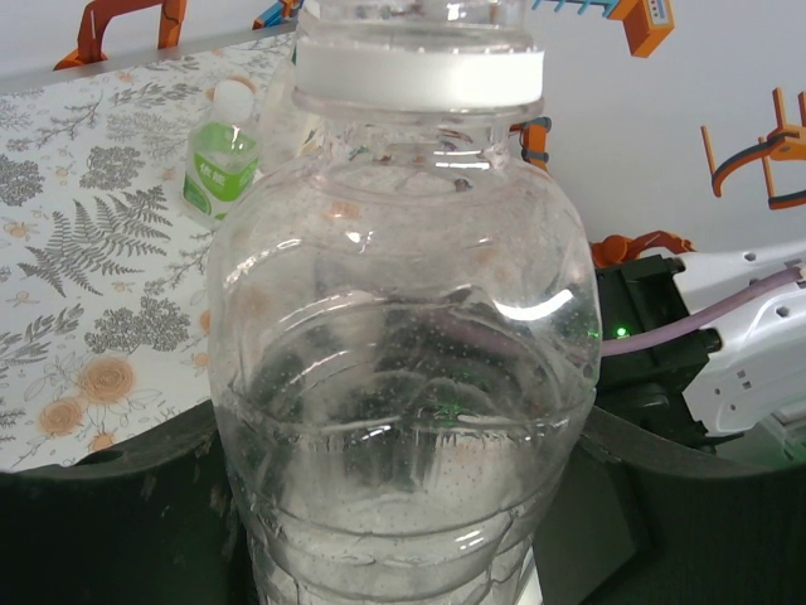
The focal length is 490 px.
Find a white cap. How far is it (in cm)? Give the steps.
Location: (233, 100)
Edge pixels: (228, 122), (238, 82)
Apparent size = √((238 - 228)² + (122 - 82)²) = 41 px
Physical size ≈ 3.5 cm
Distance from the camera = focal length · physical size / apparent size = 490 · 3.5 / 41 = 41.8 cm
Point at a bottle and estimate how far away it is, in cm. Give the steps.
Location: (224, 144)
Edge pixels: (187, 148), (259, 157)
Apparent size = √((259 - 187)² + (157 - 148)²) = 73 px
Physical size ≈ 6.4 cm
Distance from the camera = focal length · physical size / apparent size = 490 · 6.4 / 73 = 43.0 cm
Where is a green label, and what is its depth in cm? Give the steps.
Location: (194, 194)
Edge pixels: (184, 184), (210, 210)
Apparent size = √((210 - 184)² + (210 - 184)²) = 37 px
Physical size ≈ 3.6 cm
Distance from the camera = focal length · physical size / apparent size = 490 · 3.6 / 37 = 47.7 cm
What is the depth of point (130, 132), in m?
0.548
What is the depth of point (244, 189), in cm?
49.4
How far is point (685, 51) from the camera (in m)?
0.625
